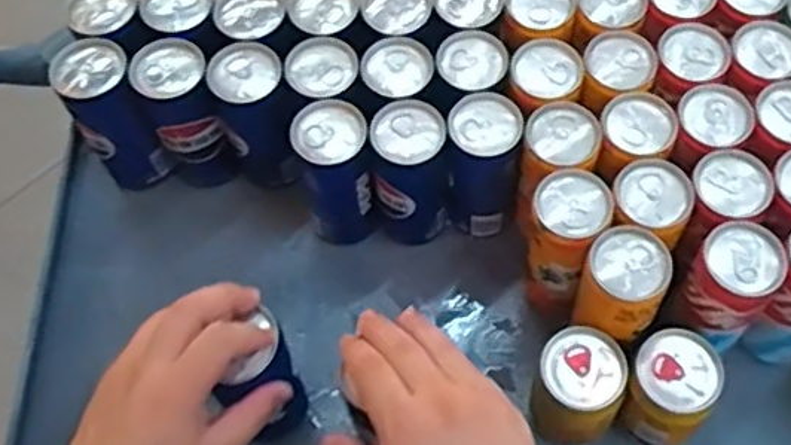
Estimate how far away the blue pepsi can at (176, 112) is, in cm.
69.1
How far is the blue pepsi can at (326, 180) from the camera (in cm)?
66.8
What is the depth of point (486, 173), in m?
0.65
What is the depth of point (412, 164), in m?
0.64
